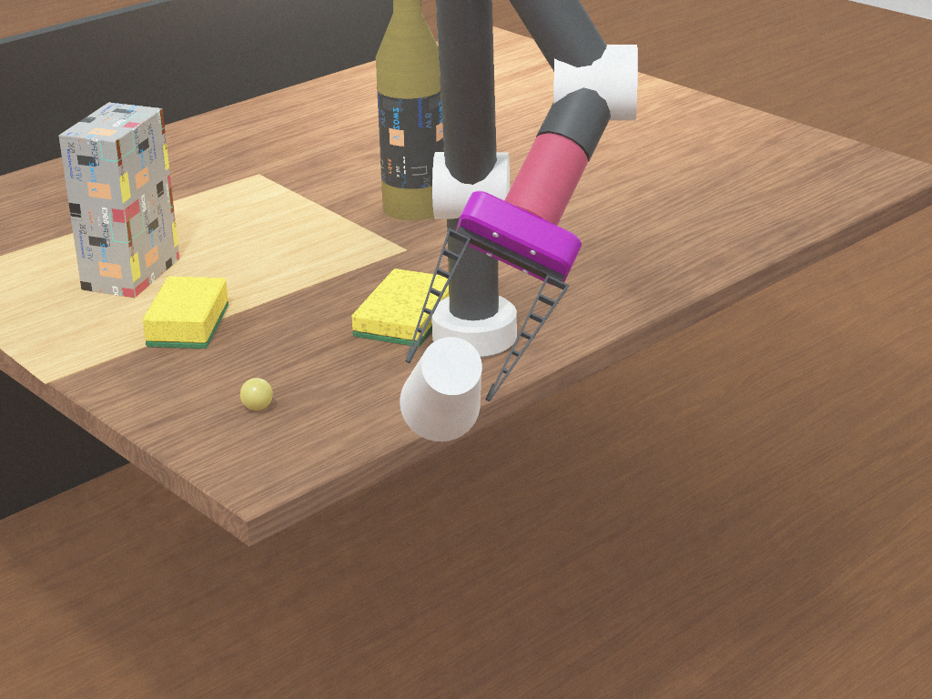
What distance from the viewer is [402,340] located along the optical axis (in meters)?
1.673

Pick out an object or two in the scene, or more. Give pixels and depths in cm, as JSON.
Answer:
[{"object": "sponge", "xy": [398, 308], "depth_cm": 169.1}, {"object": "ball", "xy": [256, 394], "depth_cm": 154.9}]

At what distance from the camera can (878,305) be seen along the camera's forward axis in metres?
3.038

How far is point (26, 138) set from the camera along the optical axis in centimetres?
229.3

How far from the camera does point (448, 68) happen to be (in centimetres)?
148.5

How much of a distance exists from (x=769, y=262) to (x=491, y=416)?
424mm

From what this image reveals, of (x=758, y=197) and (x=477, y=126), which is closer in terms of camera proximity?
(x=477, y=126)

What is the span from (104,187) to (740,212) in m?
0.730

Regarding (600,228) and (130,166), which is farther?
(600,228)

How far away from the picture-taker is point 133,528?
96.87 inches

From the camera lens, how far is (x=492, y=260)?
1.622 meters

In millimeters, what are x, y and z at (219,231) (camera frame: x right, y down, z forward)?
(-285, -136, 1923)

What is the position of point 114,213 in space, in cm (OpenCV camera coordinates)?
(-36.7, -14.2, 173.3)

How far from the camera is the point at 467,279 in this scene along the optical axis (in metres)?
1.623

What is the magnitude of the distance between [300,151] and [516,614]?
68.8 centimetres

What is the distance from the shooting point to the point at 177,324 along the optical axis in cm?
166.3

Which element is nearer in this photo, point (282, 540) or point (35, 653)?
point (35, 653)

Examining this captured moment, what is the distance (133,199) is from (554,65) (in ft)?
1.795
